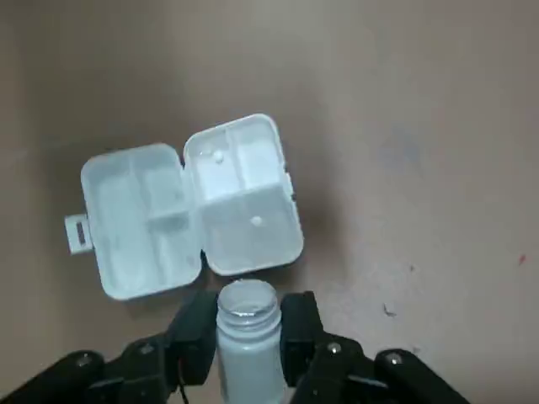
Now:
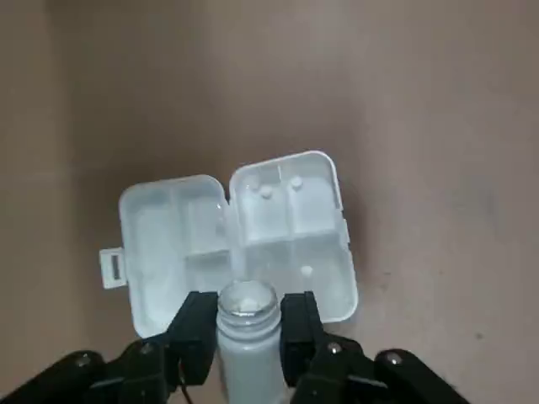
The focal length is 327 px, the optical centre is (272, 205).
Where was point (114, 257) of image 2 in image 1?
[79, 224]
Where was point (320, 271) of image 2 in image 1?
[268, 220]
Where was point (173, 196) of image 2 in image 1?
[132, 165]
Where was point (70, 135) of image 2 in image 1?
[28, 117]
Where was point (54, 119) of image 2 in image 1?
[10, 103]
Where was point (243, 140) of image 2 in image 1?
[195, 112]
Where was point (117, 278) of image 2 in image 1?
[83, 242]
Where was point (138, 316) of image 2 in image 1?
[106, 279]
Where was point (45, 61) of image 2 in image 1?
out of view
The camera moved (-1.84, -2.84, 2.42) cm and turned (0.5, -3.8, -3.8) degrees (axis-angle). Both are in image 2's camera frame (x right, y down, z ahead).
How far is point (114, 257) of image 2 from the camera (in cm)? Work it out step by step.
Same point in image 1: (79, 224)
Lens distortion: small
Corrected for the turn = (79, 224) rotated by (-0.5, 3.8, 3.8) degrees = (106, 214)
Parallax in y = 214 - 257 = -43 px
Pixels from centre = 214 - 205 = 9 px
Depth = (focal length · move down - pixels from centre · move ahead) / parallax = (327 · (-2.84) - 9 · 2.42) / (-43) = (-928.68 - 21.78) / (-43) = -950.46 / (-43) = 22.1 cm
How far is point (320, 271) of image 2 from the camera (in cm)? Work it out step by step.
Same point in image 1: (268, 220)
Lens distortion: small
Corrected for the turn = (268, 220) rotated by (-0.5, 3.8, 3.8) degrees = (289, 223)
Parallax in y = 223 - 271 = -48 px
Pixels from centre = 223 - 205 = 18 px
Depth = (focal length · move down - pixels from centre · move ahead) / parallax = (327 · (-2.84) - 18 · 2.42) / (-48) = (-928.68 - 43.56) / (-48) = -972.24 / (-48) = 20.3 cm
